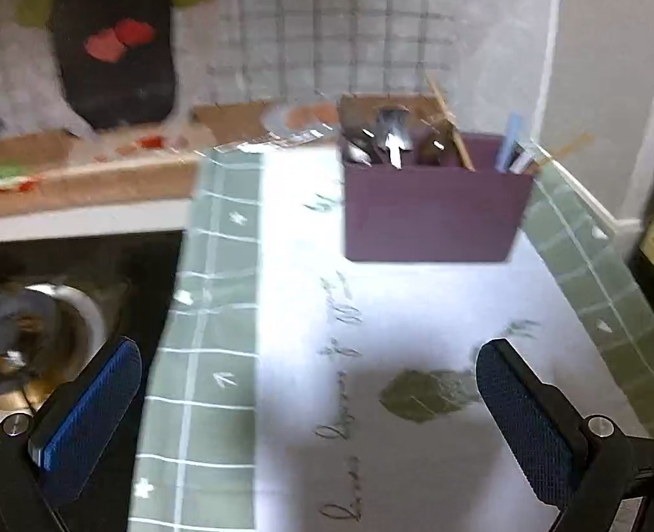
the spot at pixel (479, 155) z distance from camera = 15.1 inches.
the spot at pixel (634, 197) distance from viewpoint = 13.0 inches.
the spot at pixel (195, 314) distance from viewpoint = 13.0 inches.
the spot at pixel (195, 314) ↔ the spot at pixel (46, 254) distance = 9.0 inches.
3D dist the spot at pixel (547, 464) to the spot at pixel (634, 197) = 15.8 inches.
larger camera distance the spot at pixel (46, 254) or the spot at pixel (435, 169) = The spot at pixel (46, 254).
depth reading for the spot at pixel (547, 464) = 2.7 inches.
